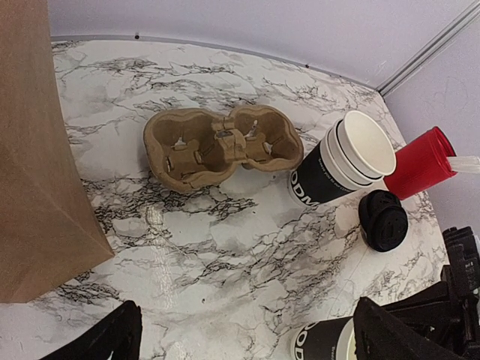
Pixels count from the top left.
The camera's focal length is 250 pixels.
**Left or right of the claw is the brown cardboard carrier at (196, 146)?**
left

**How far are the gripper fingertips from the brown paper bag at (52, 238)?**
10.2 centimeters

**How far ahead of the fingertips, along the approach axis, is the brown cardboard carrier at (196, 146)?**
26.1 centimeters

